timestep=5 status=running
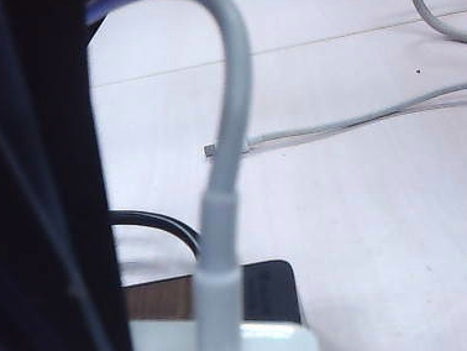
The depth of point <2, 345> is 6.9 cm.
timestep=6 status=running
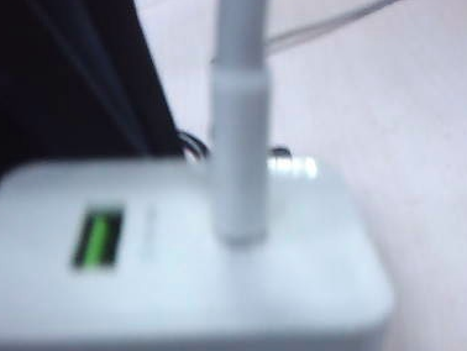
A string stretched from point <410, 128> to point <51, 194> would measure 18.6 cm.
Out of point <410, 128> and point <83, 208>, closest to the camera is point <83, 208>.
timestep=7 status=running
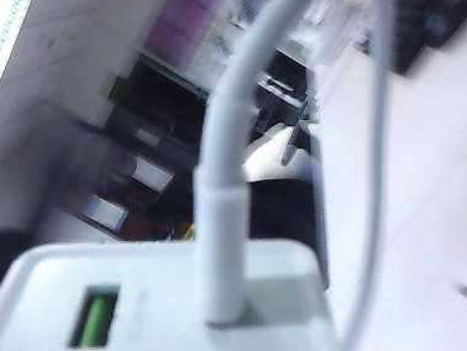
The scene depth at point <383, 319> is 44.3 cm.
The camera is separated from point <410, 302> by 41.8 cm.
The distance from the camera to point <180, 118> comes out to 659.3 cm.
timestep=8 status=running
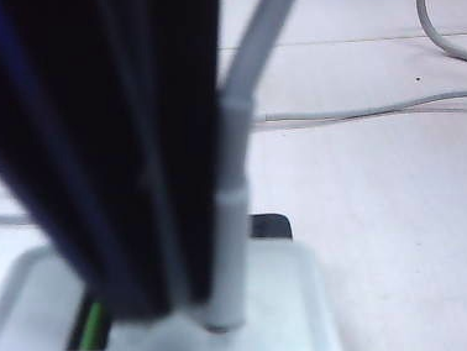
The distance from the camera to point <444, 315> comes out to 20.3 cm.
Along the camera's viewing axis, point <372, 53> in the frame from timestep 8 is 44.3 cm out.
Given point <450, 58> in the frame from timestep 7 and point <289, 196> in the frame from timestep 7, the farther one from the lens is point <289, 196> in the frame from timestep 7.
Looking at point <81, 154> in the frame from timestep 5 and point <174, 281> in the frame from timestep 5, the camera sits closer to point <81, 154> in the frame from timestep 5.
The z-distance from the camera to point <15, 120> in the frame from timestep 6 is 7.9 cm.
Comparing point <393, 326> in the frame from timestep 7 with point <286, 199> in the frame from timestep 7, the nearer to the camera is point <393, 326> in the frame from timestep 7.
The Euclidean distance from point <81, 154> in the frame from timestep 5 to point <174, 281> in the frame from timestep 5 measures 13.9 cm.
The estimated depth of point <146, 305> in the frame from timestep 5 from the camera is 19.6 cm.
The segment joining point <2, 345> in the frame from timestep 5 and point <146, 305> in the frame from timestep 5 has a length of 12.9 cm.
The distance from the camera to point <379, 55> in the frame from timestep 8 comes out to 43.9 cm.
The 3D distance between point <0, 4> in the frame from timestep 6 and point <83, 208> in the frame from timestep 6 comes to 2.6 cm.
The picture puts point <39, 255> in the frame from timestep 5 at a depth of 6.4 cm.
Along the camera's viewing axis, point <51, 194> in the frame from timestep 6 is 7.2 cm out.
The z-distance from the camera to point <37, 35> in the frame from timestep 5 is 7.1 cm.
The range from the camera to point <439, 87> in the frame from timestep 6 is 24.4 cm.
